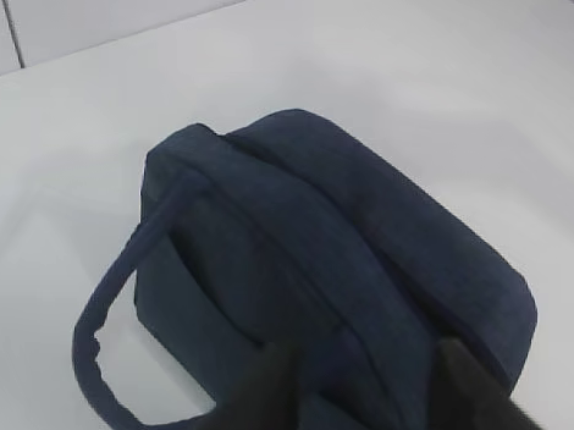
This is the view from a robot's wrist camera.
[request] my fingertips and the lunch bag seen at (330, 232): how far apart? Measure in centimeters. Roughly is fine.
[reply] about 17 centimeters
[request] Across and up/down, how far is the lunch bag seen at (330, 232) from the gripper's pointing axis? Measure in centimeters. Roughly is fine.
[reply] left: 1 centimeter, down: 3 centimeters
